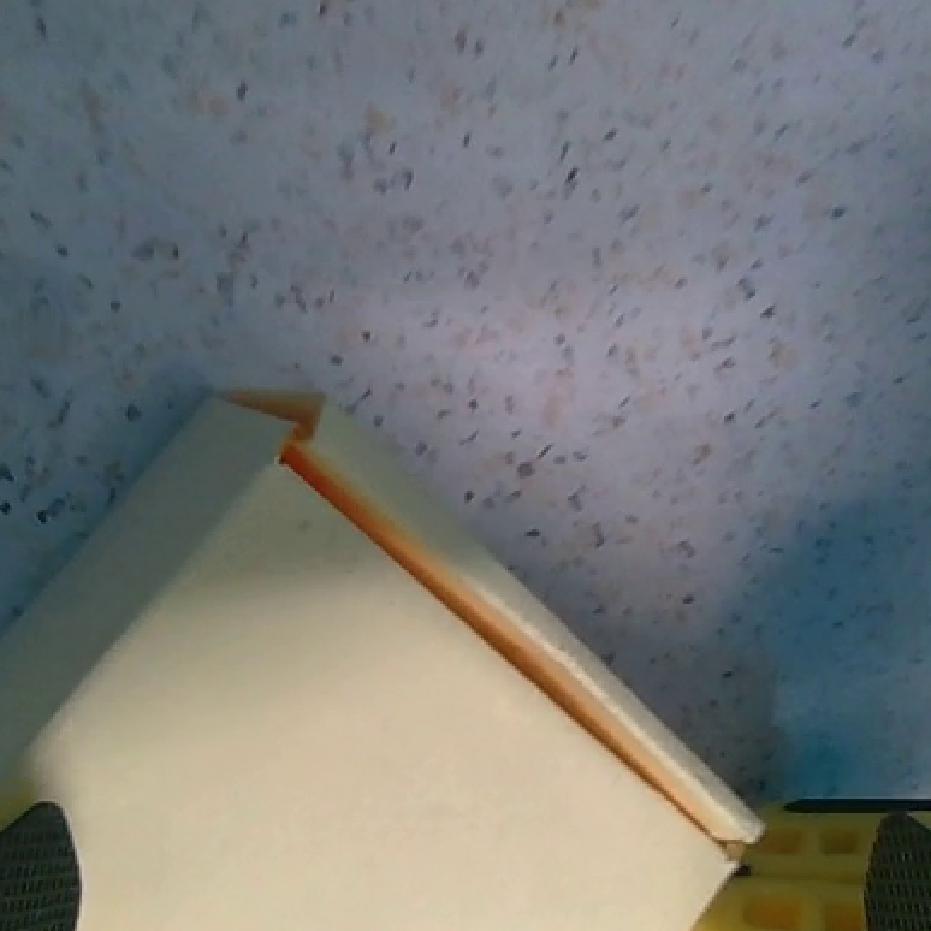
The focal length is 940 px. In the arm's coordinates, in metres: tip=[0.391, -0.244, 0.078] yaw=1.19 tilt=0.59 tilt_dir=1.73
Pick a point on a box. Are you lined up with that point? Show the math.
Box: pixel (337, 804)
Where the gripper would land: (365, 757)
Offset right in the image: about -0.004 m
Offset up in the image: about -0.006 m
Image right, in the arm's axes = (cos(yaw), sin(yaw)) = (cos(1.19), sin(1.19)) = (0.372, 0.928)
Image up, in the arm's axes = (-sin(yaw), cos(yaw)) = (-0.928, 0.372)
Move = offset right * image right + offset up * image up = -0.004 * (0.372, 0.928) + (-0.006) * (-0.928, 0.372) = (0.004, -0.006) m
New position = tip + move = (0.391, -0.244) + (0.004, -0.006) = (0.395, -0.250) m
Distance to move = sqrt(0.004^2 + (-0.006)^2) = 0.007 m
Lined up (within 0.02 m)? 0.007 < 0.02, so yes
